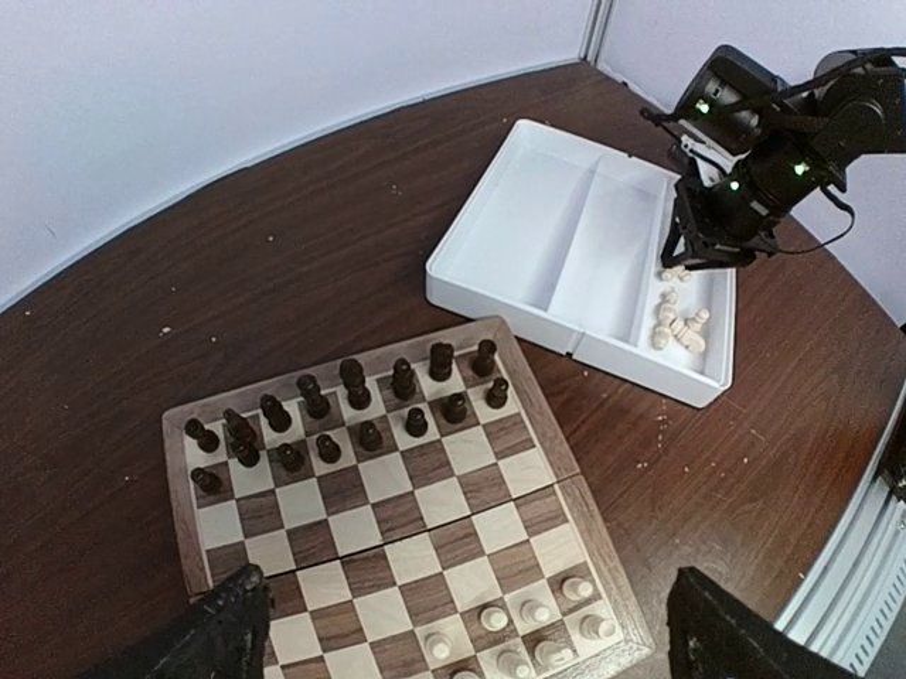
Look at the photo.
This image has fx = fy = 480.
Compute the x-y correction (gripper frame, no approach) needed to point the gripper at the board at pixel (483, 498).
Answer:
0.3 inches to the right and 5.2 inches down
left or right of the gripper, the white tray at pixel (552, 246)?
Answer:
Right
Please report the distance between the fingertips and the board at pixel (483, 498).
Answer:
8.8 inches
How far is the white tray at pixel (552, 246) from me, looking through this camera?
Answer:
18.2 inches
